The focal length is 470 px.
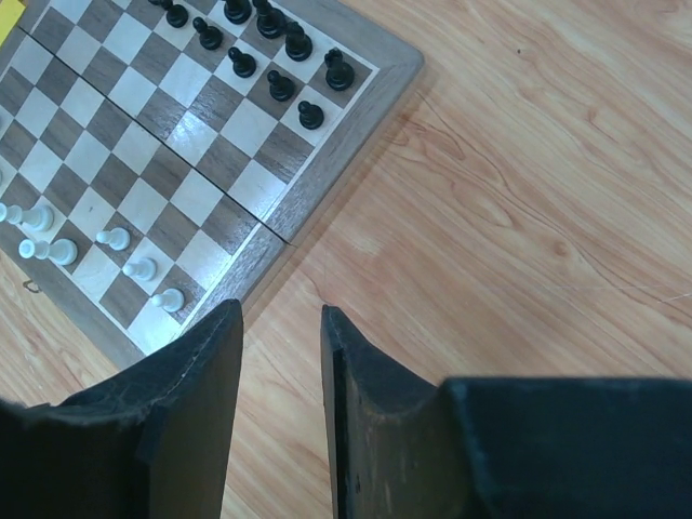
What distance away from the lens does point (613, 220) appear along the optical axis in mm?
291

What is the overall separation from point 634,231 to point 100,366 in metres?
0.373

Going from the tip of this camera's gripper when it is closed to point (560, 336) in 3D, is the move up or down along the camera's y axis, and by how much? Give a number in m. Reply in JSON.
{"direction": "down", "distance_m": 0.029}

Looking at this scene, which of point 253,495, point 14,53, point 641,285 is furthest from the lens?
point 14,53

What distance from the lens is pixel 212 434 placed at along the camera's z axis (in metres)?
0.101

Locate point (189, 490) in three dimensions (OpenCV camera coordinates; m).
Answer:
(-0.028, 0.041, 0.080)

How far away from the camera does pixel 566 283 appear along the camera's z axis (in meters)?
0.293

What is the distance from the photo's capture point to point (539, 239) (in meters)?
0.296

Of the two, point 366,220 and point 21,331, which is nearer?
point 366,220

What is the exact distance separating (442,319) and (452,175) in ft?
0.303

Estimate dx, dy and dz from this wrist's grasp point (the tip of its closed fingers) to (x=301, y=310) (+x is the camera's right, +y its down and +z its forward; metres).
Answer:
(-0.010, 0.018, 0.169)

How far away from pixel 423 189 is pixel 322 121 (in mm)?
78

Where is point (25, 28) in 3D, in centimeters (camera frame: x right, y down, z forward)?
(-25.2, -18.2, 33.7)

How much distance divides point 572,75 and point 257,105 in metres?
0.197

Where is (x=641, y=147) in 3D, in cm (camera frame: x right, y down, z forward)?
(17.3, -6.6, 29.0)

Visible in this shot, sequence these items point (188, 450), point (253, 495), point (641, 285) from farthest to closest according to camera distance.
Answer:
point (253, 495)
point (641, 285)
point (188, 450)

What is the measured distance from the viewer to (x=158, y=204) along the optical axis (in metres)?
0.310

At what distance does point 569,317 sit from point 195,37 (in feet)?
1.002

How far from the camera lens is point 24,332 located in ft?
1.152

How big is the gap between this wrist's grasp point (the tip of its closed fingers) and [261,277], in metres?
0.153

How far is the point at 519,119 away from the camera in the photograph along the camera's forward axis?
0.302 meters

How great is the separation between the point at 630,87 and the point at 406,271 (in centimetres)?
17.2

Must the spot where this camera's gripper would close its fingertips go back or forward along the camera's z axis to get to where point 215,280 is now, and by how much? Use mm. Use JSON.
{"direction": "forward", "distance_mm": 153}

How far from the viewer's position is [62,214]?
0.323 metres

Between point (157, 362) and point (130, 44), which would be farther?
point (130, 44)

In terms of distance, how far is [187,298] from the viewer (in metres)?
0.303

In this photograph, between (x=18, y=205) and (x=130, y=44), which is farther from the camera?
(x=130, y=44)
